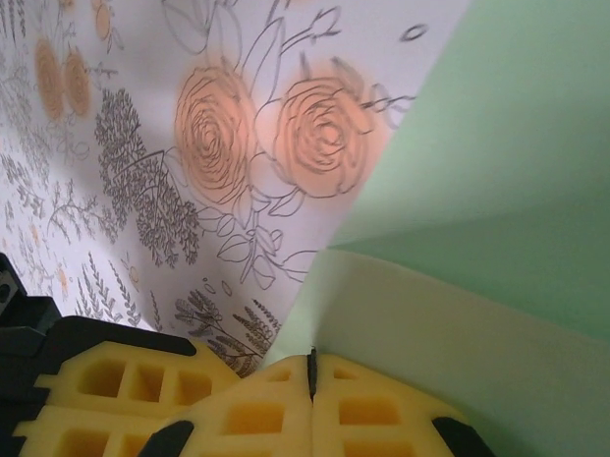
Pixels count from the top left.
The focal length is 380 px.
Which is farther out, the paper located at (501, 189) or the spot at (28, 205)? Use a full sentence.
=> Comparing the spot at (28, 205) and the paper located at (501, 189), the more distant object is the spot at (28, 205).
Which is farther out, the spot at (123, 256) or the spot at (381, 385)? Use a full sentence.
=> Comparing the spot at (381, 385) and the spot at (123, 256), the more distant object is the spot at (123, 256).
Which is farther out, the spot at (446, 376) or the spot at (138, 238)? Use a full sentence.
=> Comparing the spot at (138, 238) and the spot at (446, 376), the more distant object is the spot at (138, 238).
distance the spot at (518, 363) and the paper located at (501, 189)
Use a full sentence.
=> The actual distance between the spot at (518, 363) and the paper located at (501, 189) is close to 28 mm.
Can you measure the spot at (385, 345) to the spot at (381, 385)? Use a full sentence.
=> The spot at (381, 385) lies at a distance from the spot at (385, 345) of about 8 mm.
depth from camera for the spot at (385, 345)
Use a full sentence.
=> The photo places the spot at (385, 345) at a depth of 78 mm.
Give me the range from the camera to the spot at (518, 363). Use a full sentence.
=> Seen from the camera, the spot at (518, 363) lies at a depth of 62 mm.
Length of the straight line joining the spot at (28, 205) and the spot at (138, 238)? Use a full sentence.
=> The distance from the spot at (28, 205) to the spot at (138, 238) is 185 mm.
